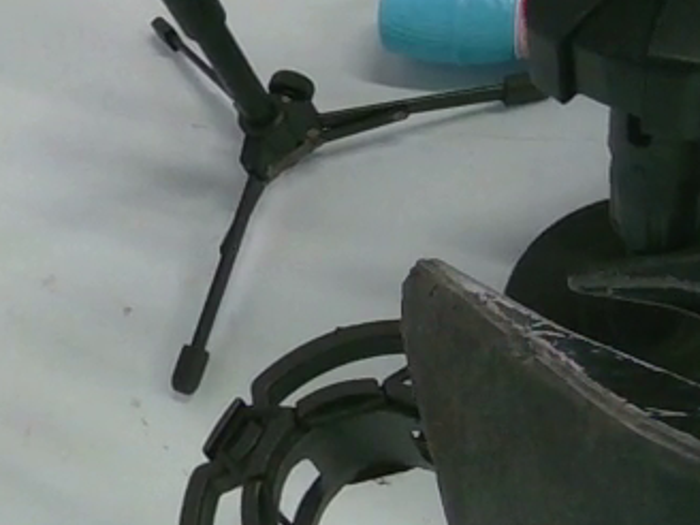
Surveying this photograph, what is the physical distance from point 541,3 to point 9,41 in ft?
1.423

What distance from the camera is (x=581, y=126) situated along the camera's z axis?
0.428 metres

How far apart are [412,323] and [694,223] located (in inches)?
6.06

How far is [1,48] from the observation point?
1.762ft

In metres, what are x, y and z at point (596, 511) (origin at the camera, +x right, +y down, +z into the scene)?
(0.022, 0.023, 0.096)

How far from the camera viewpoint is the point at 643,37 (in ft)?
0.605

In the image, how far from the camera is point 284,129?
16.47 inches

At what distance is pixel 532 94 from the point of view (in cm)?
43.1

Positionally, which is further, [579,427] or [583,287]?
[583,287]

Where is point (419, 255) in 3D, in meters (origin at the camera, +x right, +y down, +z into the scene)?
(0.028, -0.004, 0.421)

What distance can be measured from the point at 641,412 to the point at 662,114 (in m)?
0.120

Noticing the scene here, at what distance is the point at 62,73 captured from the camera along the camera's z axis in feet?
1.689

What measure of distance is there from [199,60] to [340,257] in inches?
5.54

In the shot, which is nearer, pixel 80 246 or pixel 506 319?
pixel 506 319

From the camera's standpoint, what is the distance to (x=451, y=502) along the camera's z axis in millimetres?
137

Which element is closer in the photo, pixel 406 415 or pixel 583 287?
pixel 406 415

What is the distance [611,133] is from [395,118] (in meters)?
0.181

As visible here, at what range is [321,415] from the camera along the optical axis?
8.31 inches

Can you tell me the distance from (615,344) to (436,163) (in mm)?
112

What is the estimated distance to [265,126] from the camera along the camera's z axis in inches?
16.21

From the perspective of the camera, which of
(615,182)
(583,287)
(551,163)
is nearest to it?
(615,182)

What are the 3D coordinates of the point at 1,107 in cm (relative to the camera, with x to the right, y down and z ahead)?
(-20.7, -9.1, 51.7)

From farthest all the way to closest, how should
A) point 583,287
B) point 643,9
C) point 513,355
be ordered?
point 583,287 → point 643,9 → point 513,355
